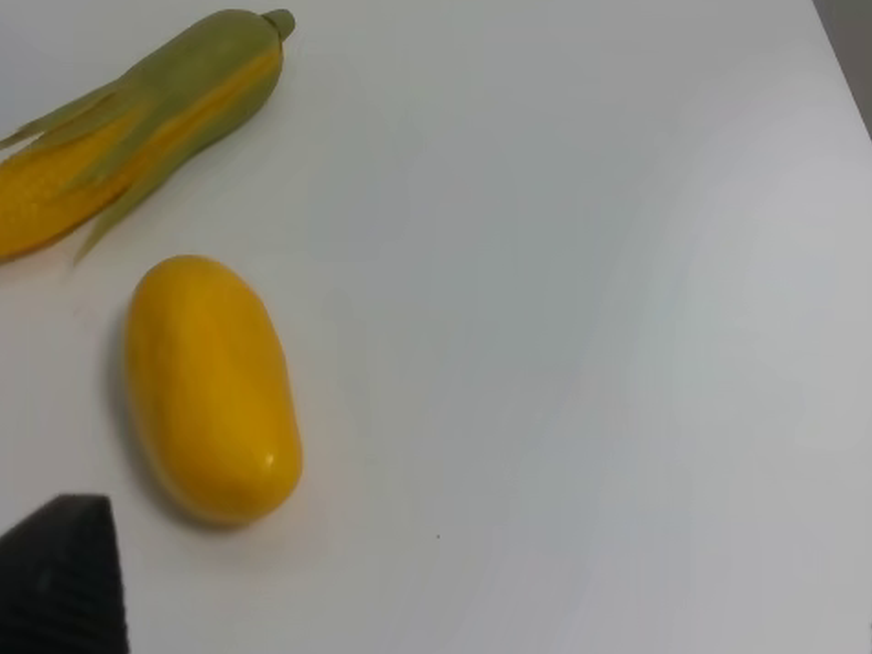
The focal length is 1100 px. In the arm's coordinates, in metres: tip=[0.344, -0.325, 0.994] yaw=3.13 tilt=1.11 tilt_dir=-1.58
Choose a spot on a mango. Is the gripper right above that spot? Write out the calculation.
Mango: pixel (211, 389)
Spot straight below the gripper: below the image
Error right in the image ≈ -0.097 m
Error up in the image ≈ 0.172 m
Image right, in the arm's axes = (cos(yaw), sin(yaw)) = (cos(3.13), sin(3.13)) = (-1.000, 0.012)
Image up, in the arm's axes = (-sin(yaw), cos(yaw)) = (-0.012, -1.000)
Move = error right × image right + error up × image up = -0.097 × (-1.000, 0.012) + 0.172 × (-0.012, -1.000) = (0.095, -0.173) m
New position = tip + move = (0.344, -0.325) + (0.095, -0.173) = (0.439, -0.498) m
Distance to move = √(0.095² + (-0.173)²) = 0.197 m
Lined up (within 0.02 m)? 0.197 ≥ 0.02, so no
